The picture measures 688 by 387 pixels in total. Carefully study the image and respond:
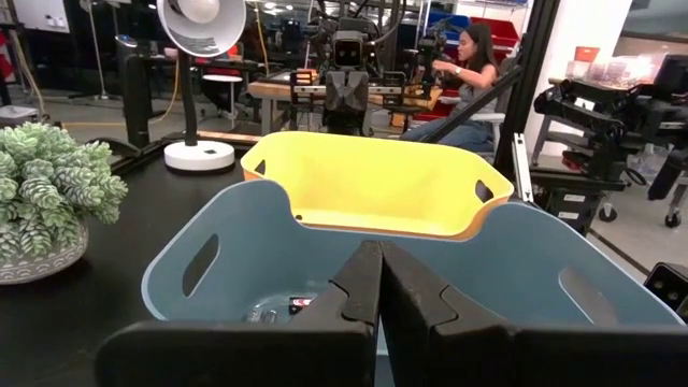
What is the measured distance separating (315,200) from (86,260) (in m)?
0.290

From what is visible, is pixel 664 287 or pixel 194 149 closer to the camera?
pixel 664 287

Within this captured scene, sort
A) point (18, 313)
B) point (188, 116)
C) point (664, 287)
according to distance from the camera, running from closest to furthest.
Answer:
point (18, 313) → point (664, 287) → point (188, 116)

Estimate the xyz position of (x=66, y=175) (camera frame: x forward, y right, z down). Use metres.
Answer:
(0.343, -0.280, -0.022)

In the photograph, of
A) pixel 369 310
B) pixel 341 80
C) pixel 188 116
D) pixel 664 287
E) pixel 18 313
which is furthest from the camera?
pixel 188 116

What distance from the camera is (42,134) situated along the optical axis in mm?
358

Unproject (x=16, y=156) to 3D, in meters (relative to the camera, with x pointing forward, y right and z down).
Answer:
(0.326, -0.313, -0.039)

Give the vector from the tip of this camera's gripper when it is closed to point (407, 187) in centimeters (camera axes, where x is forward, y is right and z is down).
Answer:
(41.0, 8.0, -3.4)

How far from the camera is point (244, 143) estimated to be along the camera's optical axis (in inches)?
34.47

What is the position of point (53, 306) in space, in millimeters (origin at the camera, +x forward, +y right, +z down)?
(321, -274, 102)

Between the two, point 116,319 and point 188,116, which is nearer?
point 116,319

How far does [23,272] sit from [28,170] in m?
0.101

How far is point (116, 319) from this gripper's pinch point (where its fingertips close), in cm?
31.3

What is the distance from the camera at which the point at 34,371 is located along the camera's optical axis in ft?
0.864

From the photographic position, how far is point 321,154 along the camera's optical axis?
1.661 ft

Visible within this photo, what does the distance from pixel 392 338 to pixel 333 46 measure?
55.0 cm

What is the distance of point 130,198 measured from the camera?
0.549m

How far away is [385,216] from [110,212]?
0.355m

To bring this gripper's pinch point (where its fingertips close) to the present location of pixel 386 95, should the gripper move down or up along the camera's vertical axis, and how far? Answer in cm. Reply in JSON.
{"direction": "up", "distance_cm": 19.3}

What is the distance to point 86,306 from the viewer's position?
32.4cm

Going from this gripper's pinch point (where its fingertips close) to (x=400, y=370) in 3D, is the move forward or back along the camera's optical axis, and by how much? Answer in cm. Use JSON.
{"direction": "back", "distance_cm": 3.0}

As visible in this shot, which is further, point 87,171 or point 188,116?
point 188,116

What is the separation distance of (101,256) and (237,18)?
1.443 feet

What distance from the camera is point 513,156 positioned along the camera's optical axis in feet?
2.423

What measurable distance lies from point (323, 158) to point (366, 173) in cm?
6.7

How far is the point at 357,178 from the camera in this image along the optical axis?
1.698ft

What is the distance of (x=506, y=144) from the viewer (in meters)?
0.764
